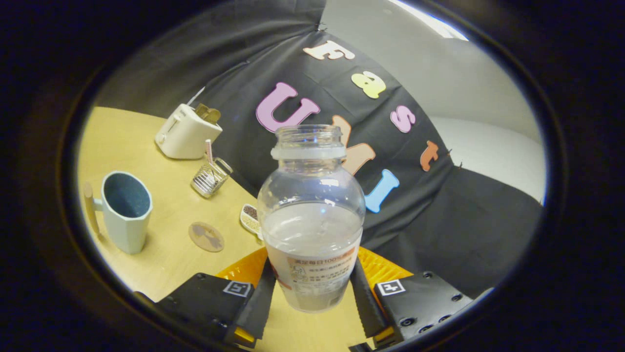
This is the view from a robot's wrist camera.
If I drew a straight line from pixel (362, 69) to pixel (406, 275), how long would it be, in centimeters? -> Approximately 128.7 centimeters.
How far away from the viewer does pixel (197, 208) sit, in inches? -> That's 11.6 inches.
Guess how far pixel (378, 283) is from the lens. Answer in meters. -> Roughly 0.069 meters.
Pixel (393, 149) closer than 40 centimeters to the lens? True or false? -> false
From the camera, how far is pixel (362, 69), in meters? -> About 0.838 meters from the camera.
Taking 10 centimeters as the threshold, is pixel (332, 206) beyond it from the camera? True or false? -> false
